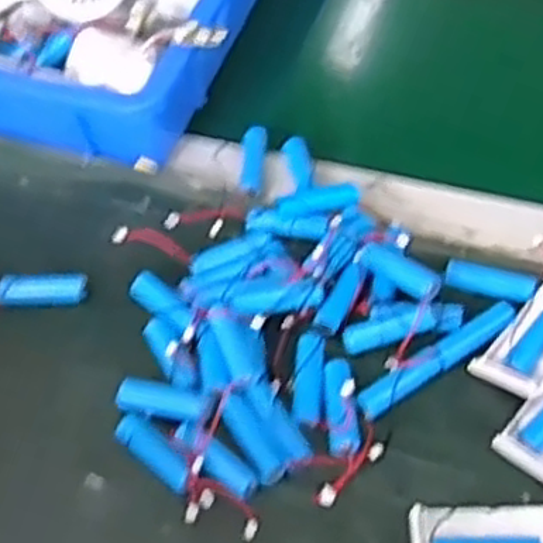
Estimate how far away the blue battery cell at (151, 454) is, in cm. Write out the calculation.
Edge pixels: (119, 421), (187, 487)
Physical size ≈ 4.8 cm
Size in pixels = √((187 - 119)² + (487 - 421)²) = 95 px
Focal length ≈ 890 px
Distance from the camera = focal length × physical size / size in pixels = 890 × 4.8 / 95 = 45.0 cm
